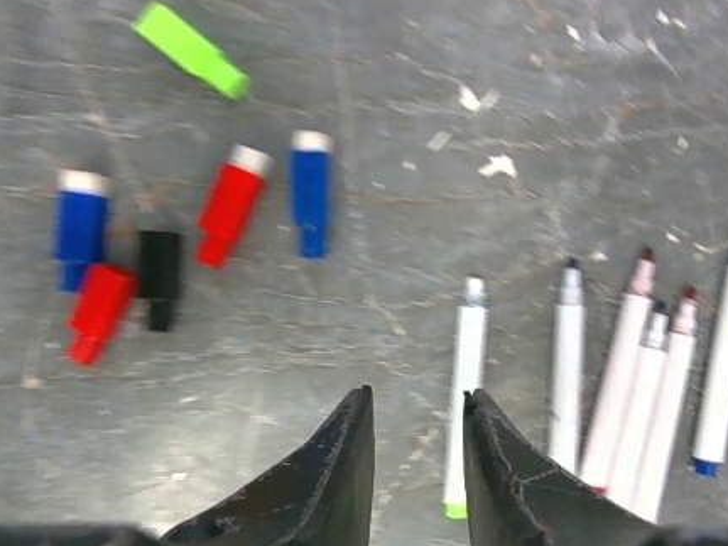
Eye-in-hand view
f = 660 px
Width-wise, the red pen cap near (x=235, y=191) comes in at 1.4cm.
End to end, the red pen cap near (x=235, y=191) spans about 4.1cm.
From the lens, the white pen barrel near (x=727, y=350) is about 22.5cm away.
